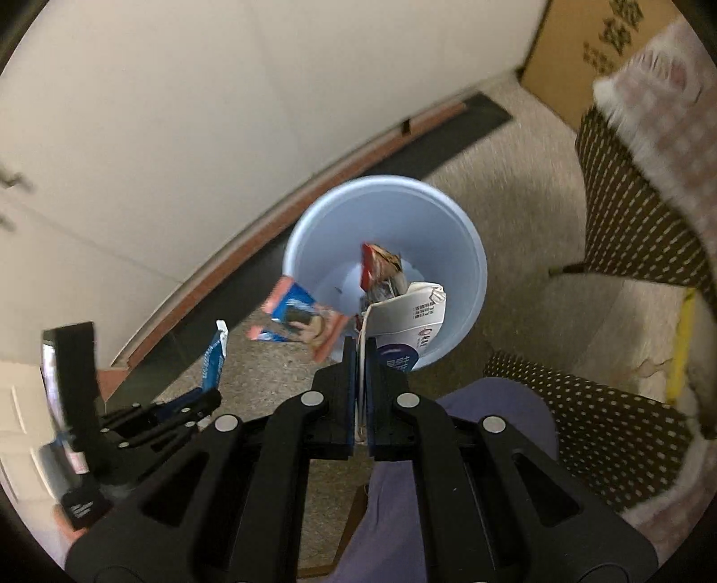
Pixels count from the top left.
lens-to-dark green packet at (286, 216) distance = no dark green packet in this image
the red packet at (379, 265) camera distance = 0.479 metres
